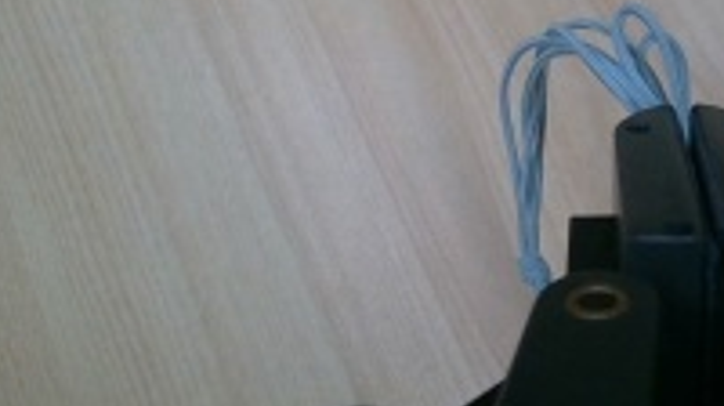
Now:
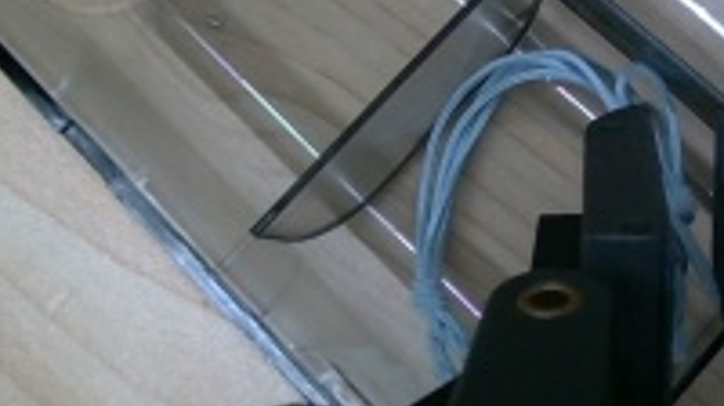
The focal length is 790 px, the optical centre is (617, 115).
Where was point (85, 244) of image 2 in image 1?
out of view
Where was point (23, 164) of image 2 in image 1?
out of view
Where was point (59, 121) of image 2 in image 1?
out of view
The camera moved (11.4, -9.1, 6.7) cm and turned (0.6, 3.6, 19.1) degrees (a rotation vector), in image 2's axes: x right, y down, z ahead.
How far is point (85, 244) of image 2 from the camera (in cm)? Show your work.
In image 1: out of view, so can't triangulate
Depth ≈ 14.1 cm
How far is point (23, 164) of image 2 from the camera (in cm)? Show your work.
In image 1: out of view, so can't triangulate
Depth ≈ 14.5 cm
